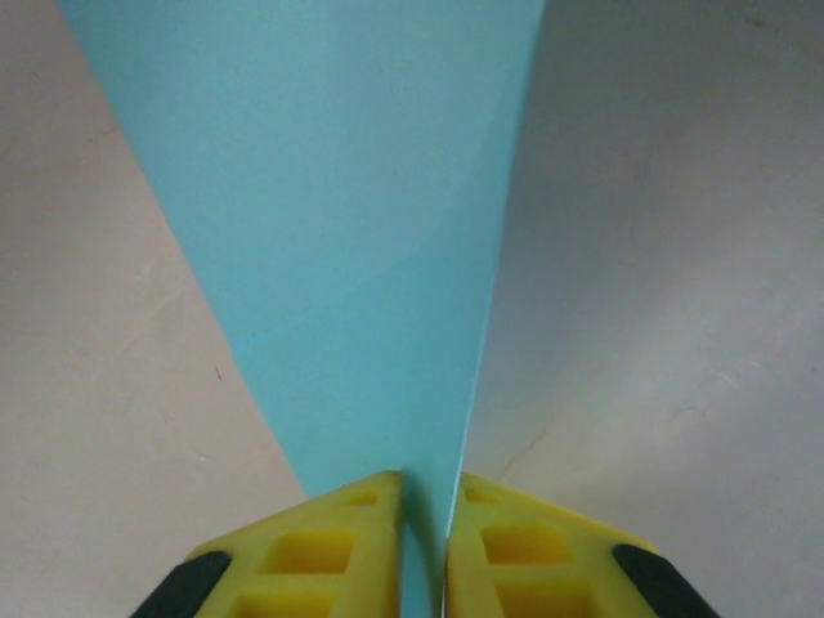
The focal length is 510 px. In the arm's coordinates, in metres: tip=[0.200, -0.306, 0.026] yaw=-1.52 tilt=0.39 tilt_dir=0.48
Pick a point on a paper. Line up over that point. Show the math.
Paper: at (325, 144)
Spot straight below the gripper: (421, 496)
Offset right in the image ≈ -0.019 m
Offset up in the image ≈ 0.066 m
Image right, in the arm's axes = (cos(yaw), sin(yaw)) = (cos(-1.52), sin(-1.52)) = (0.051, -0.999)
Image up, in the arm's axes = (-sin(yaw), cos(yaw)) = (0.999, 0.051)
Move = offset right × image right + offset up × image up = -0.019 × (0.051, -0.999) + 0.066 × (0.999, 0.051) = (0.065, 0.022) m
Goal = tip + move = (0.200, -0.306) + (0.065, 0.022) = (0.265, -0.284) m
Length of the move = √(0.065² + 0.022²) = 0.069 m
Already lined up (within 0.02 m)? 0.069 ≥ 0.02, so no
